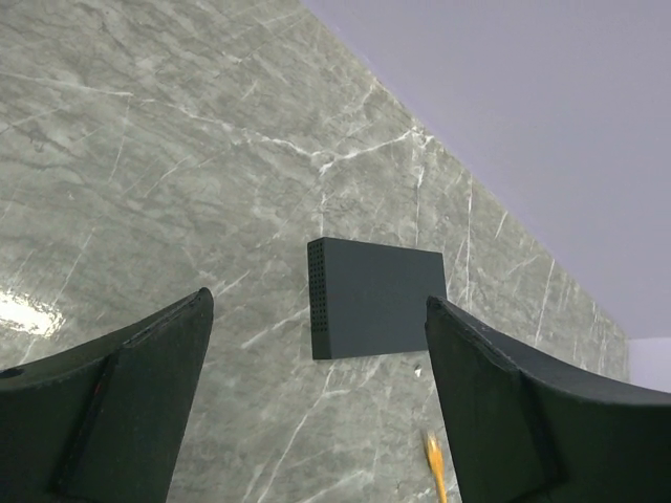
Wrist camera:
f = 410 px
From where the picture was taken, the surface at column 620, row 83 is about 40.5 centimeters away.
The depth of the surface at column 376, row 113 is 45.7 centimeters.
From the camera's viewpoint, the farther of the surface at column 494, row 486 and the surface at column 301, row 123 is the surface at column 301, row 123.
By my estimate, the surface at column 544, row 45 is 39.4 centimeters from the camera.
The surface at column 326, row 188 lies at roughly 38.7 centimeters from the camera.
